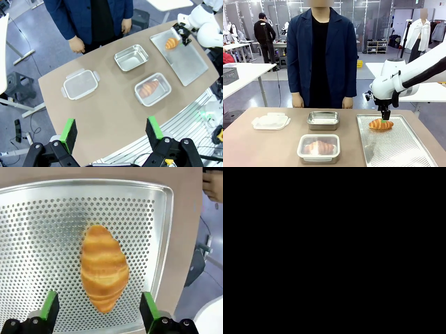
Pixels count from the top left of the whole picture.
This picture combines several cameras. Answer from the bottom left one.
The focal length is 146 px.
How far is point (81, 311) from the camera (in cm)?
26.1
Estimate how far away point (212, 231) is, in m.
1.38
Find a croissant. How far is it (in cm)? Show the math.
Position in the image: (103, 267)
Endpoints: (80, 269), (129, 269)
Span in pixels = 129 - 80 = 49 px
True span ≈ 6.6 cm
Distance from the camera = focal length × true span / span in pixels = 146 × 6.6 / 49 = 19.7 cm
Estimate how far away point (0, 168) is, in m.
0.15
